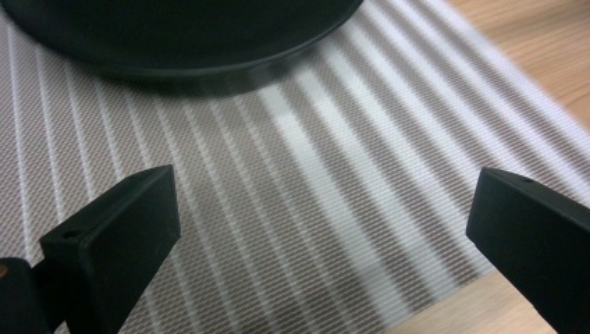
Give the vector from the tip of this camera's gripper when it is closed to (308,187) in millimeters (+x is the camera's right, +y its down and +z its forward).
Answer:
(-4, 2, 25)

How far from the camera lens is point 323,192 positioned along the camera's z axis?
13.7 cm

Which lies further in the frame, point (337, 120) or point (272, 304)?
point (337, 120)

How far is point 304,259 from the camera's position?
123mm

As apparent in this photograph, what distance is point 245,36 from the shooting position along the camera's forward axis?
0.171 m

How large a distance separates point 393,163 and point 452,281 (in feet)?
0.185

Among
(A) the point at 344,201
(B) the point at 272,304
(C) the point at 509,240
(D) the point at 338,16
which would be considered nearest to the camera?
(C) the point at 509,240

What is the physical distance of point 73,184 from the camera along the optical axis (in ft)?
0.440

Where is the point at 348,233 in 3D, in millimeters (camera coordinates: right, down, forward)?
(23, 28, 129)

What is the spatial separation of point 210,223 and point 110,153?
0.061m

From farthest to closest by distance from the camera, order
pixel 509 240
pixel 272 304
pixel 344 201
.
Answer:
pixel 344 201, pixel 272 304, pixel 509 240

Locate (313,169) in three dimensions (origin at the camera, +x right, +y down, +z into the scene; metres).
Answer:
(0.009, 0.001, 0.143)

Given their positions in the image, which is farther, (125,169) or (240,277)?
(125,169)

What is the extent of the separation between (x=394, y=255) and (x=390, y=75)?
0.102m

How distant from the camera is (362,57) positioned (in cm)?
17.9

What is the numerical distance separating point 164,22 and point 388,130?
0.142m

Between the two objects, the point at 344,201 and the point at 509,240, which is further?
the point at 344,201

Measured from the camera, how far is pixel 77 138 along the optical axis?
0.477ft

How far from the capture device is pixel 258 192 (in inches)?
5.36

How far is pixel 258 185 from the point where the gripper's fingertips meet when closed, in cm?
3.6

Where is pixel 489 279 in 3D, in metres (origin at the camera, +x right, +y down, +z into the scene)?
(0.079, 0.046, 0.123)

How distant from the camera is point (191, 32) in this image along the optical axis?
0.172 metres

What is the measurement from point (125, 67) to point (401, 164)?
0.441ft

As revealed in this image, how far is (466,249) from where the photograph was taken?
127 millimetres

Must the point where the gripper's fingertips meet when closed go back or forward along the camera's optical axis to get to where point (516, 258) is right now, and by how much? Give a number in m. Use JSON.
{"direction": "back", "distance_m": 0.041}

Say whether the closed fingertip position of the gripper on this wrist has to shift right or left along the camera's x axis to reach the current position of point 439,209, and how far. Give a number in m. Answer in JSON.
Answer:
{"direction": "right", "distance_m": 0.055}

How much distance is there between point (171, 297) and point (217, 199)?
4.2cm
